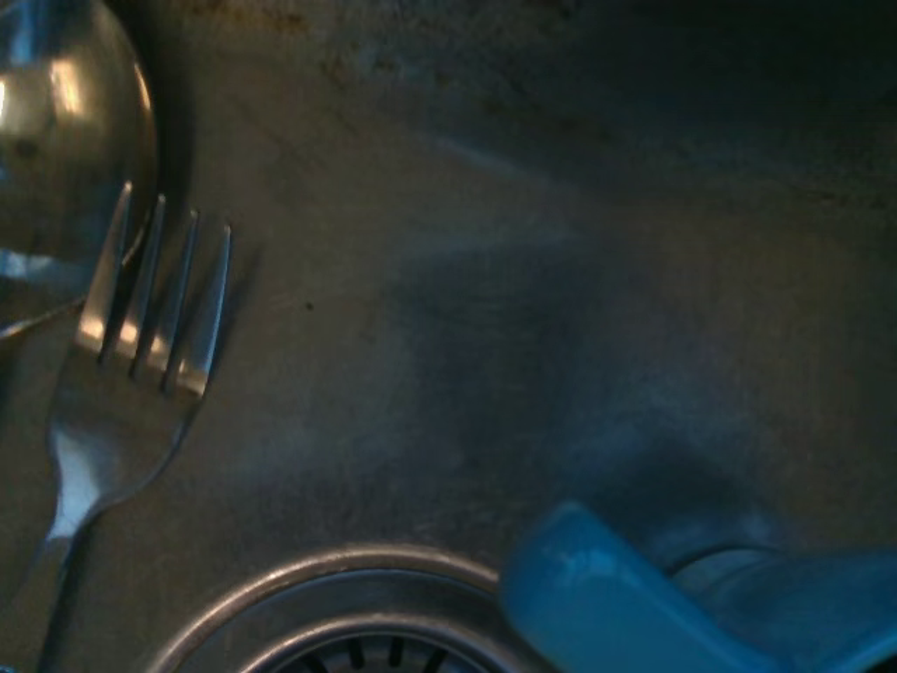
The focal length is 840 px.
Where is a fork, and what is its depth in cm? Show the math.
Position in the image: (129, 389)
Opposite edges: (49, 422), (166, 461)
Apparent size = √((166 − 49)² + (461 − 422)²) = 123 px
True size ≈ 2.2 cm
Depth = focal length × true size / apparent size = 840 × 2.2 / 123 = 15.0 cm
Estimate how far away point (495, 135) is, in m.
0.168
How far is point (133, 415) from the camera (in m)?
0.162
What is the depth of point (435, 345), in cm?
16.7
